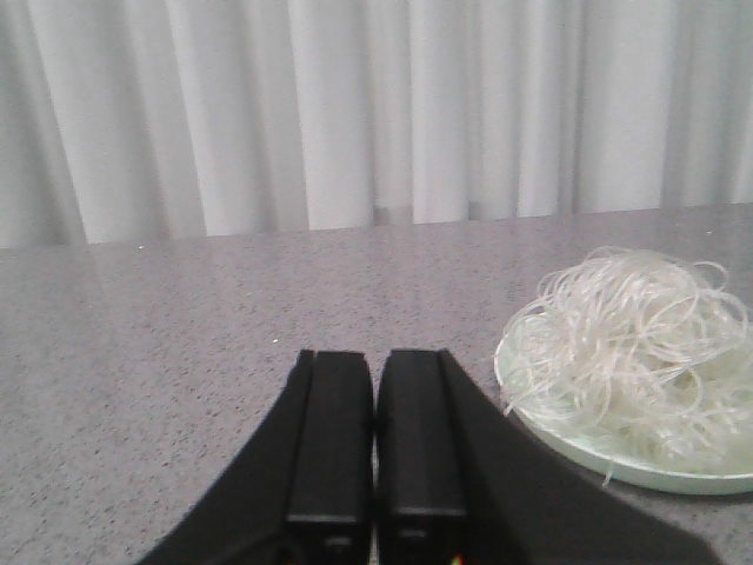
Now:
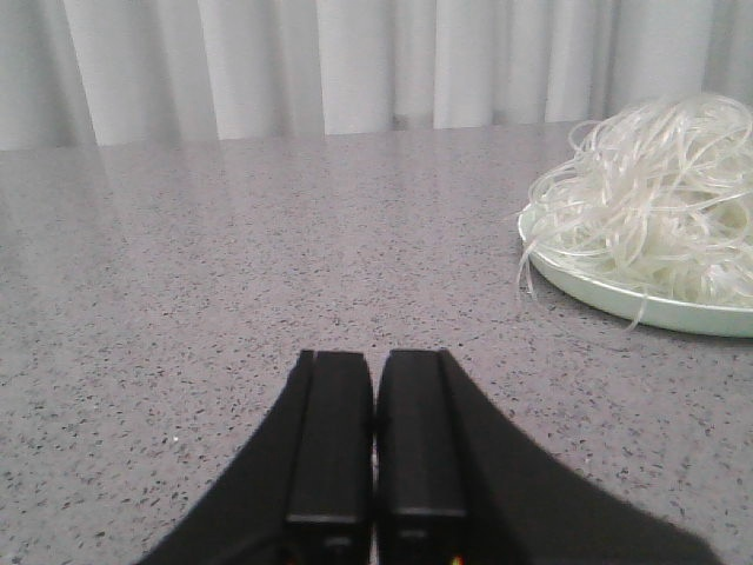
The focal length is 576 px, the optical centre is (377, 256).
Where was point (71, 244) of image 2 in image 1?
[70, 374]
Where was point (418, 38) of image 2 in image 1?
[396, 139]
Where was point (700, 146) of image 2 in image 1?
[654, 311]
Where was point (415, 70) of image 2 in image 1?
[395, 167]
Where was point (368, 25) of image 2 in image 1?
[350, 130]
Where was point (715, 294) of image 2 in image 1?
[673, 459]
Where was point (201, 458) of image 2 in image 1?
out of view
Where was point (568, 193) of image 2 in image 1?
[539, 344]
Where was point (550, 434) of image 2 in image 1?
out of view
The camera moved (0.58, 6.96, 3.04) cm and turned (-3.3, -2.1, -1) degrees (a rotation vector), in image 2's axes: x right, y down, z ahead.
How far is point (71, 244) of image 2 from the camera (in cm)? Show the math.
Match in image 1: (70, 374)
Lens distortion: small
With the camera's turn undone = (70, 374) rotated by (3.3, 2.1, 1) degrees = (98, 333)
Disparity in y = 333 - 244 = 89 px
Pixels from centre = 333 - 256 = 77 px
Depth = (focal length * move down - pixels from centre * move ahead) / disparity = (576 * 6.96 - 77 * 3.04) / 89 = (4008.96 - 234.08) / 89 = 3774.88 / 89 = 42.4 cm
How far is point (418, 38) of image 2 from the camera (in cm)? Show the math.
Match in image 1: (396, 139)
Lens distortion: small
With the camera's turn undone = (396, 139) rotated by (3.3, 2.1, 1) degrees = (420, 104)
Disparity in y = 104 - 38 = 66 px
Pixels from centre = 104 - 256 = -152 px
Depth = (focal length * move down - pixels from centre * move ahead) / disparity = (576 * 6.96 - (-152) * 3.04) / 66 = (4008.96 - (-462.08)) / 66 = 4471.04 / 66 = 67.7 cm
